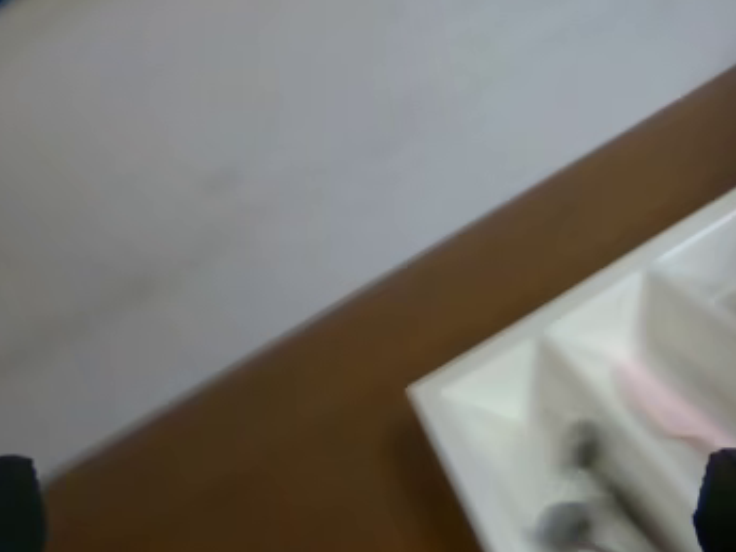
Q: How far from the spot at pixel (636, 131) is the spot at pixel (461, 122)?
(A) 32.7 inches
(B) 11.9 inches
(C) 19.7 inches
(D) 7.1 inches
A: D
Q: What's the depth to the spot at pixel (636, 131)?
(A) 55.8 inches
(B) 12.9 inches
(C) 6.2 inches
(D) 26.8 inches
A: D
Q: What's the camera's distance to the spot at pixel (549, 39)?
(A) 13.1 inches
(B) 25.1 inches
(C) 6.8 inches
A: B
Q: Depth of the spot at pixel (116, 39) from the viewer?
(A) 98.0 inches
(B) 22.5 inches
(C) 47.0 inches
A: B
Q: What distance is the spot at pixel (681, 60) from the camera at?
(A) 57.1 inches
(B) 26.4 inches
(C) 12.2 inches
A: B
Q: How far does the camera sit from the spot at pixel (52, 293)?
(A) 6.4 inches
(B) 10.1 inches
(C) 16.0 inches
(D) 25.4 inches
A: D
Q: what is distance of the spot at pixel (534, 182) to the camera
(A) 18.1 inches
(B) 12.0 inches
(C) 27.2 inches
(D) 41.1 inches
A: C
